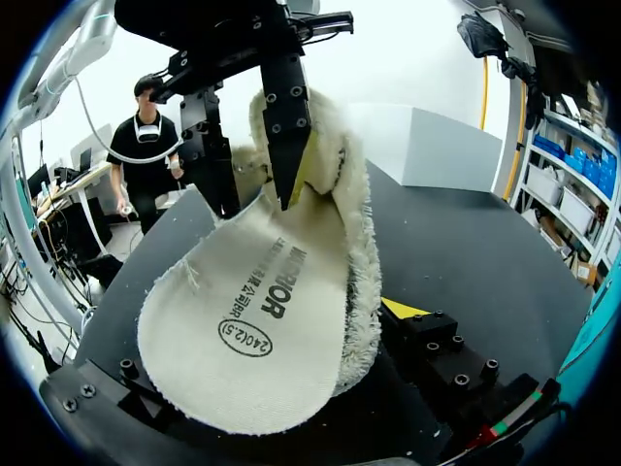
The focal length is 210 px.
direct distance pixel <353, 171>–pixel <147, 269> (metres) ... 0.201
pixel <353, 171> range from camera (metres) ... 0.113
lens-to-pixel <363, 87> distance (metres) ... 1.143
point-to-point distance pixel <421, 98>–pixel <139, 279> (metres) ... 1.780
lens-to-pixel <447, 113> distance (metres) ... 1.207
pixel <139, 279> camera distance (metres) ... 0.137
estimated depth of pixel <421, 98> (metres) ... 1.163
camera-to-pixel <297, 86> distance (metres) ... 0.081
